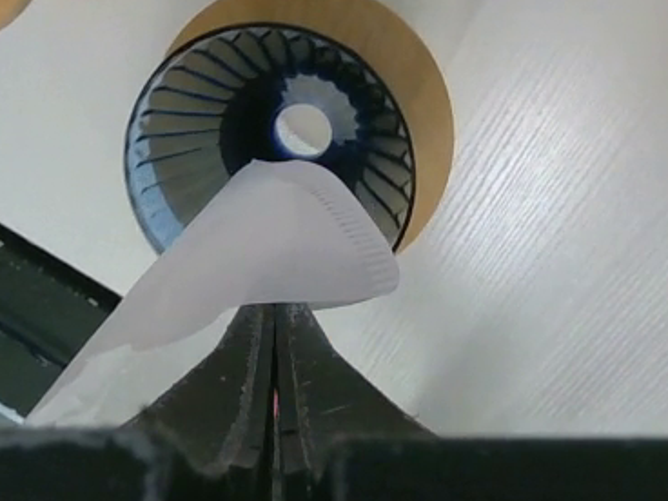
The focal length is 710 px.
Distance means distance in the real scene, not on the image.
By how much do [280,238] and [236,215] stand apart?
1.6 centimetres

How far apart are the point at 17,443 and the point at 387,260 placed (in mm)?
126

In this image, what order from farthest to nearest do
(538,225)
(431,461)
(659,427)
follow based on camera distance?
(659,427) > (538,225) > (431,461)

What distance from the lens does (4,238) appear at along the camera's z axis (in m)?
0.47

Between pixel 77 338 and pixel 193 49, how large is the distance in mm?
330

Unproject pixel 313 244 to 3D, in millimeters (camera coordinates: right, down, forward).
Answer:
(-5, -1, 155)

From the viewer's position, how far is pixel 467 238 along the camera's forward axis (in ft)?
1.41

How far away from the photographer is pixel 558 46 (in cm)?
38.3

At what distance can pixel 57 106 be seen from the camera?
0.43 metres

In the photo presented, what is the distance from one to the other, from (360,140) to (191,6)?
195 millimetres

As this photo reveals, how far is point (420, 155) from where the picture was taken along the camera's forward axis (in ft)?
0.87

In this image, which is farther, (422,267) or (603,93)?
(422,267)

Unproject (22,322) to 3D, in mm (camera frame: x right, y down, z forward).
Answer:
(-223, 51, 494)

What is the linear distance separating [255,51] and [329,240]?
0.325ft

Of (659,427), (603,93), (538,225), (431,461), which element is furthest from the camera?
(659,427)

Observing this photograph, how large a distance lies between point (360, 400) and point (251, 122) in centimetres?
20.9

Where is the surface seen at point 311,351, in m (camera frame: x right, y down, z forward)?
(-0.003, 0.015, 0.104)

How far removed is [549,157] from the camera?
0.41 m

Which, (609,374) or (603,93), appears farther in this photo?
(609,374)

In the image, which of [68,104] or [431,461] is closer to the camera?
[431,461]

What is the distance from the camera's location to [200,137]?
257 millimetres

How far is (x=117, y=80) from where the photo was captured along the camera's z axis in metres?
0.42

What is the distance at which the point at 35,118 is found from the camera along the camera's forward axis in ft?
1.45
